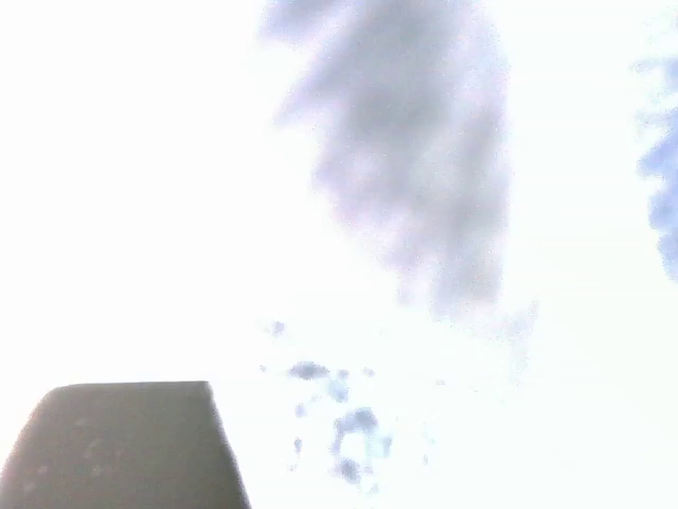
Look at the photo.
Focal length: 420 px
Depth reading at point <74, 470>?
1.2 inches
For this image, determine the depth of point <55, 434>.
1.3 inches
